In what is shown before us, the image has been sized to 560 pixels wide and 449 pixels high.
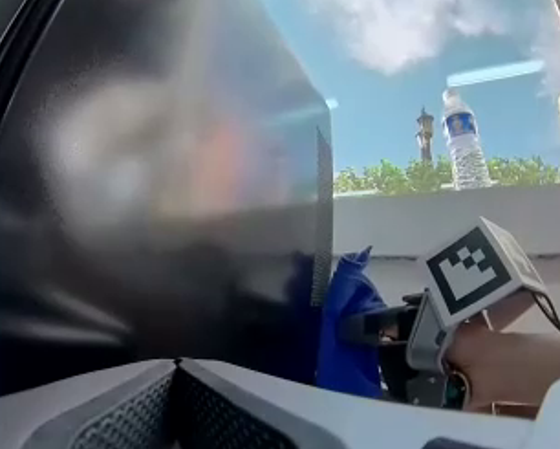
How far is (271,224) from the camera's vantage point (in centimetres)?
21.3

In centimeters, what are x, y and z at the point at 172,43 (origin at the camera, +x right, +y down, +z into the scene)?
(-5.1, -10.1, 12.7)

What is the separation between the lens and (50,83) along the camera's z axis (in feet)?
0.222

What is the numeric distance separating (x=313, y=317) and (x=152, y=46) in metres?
0.277

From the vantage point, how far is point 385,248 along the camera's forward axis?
17.70 inches

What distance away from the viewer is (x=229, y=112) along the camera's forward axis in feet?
0.560

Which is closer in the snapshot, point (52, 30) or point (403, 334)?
point (52, 30)

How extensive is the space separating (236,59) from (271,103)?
5.1cm

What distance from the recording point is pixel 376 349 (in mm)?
292

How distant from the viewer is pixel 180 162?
0.423ft

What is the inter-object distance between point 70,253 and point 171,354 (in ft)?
0.252

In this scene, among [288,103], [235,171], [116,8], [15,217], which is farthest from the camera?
[288,103]

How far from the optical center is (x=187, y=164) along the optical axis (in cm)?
13.3

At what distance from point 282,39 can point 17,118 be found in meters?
0.278

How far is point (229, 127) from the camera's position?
16.9 cm

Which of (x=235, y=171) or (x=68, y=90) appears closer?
(x=68, y=90)

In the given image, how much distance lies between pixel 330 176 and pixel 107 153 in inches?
11.66

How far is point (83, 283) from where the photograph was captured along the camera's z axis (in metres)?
0.080

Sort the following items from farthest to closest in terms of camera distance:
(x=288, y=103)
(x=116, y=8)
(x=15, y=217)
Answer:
(x=288, y=103)
(x=116, y=8)
(x=15, y=217)

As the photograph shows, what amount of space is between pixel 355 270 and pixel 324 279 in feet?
0.126

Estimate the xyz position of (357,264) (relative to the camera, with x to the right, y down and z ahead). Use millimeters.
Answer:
(90, 45, 332)

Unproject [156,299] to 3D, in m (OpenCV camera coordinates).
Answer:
(-0.054, 0.035, 0.113)

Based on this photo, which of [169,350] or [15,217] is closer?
[15,217]
